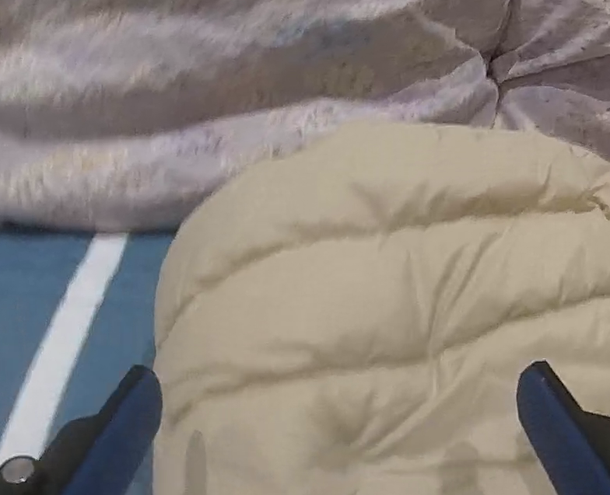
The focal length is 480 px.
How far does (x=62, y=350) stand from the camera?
260 mm

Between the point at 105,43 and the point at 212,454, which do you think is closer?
the point at 212,454

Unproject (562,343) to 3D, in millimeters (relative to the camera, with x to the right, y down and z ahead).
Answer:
(91, 35, 151)

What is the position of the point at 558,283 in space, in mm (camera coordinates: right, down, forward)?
(95, 14, 161)

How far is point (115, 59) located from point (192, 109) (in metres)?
0.068

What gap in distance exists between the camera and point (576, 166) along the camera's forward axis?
191 mm

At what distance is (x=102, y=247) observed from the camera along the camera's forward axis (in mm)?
332

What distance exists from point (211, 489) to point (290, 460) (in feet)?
0.095

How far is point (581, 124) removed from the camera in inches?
12.56

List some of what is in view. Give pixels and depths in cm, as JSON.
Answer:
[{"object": "crumpled lilac duvet", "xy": [203, 15], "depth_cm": 28.9}, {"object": "cream quilted puffer jacket", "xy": [406, 359], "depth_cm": 15.0}]

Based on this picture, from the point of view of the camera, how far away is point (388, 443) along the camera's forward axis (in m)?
0.131

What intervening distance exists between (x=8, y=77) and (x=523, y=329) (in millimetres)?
370

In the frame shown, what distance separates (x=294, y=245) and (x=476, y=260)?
6.7cm

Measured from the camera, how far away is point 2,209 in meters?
0.322

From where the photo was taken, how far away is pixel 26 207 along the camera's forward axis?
1.050 ft

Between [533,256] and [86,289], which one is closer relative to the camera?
[533,256]

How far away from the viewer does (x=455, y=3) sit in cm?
29.2

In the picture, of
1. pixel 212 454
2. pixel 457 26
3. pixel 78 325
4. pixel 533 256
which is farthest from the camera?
pixel 457 26
